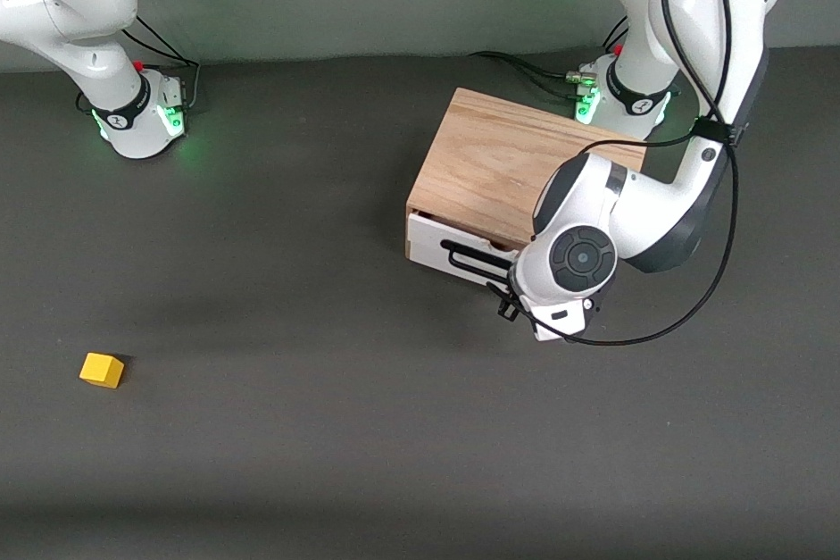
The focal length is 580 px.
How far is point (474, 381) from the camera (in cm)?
106.7
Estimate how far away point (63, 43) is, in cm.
100.1
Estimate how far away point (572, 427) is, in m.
1.028
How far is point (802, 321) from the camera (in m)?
1.074
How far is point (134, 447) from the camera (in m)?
1.040
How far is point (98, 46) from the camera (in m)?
1.053
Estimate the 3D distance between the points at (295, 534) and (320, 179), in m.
0.700
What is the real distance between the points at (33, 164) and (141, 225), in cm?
31.1
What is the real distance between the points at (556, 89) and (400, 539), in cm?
98.9
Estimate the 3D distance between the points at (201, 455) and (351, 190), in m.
0.601
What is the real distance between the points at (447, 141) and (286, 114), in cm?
44.7
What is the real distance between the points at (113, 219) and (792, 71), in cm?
149.7
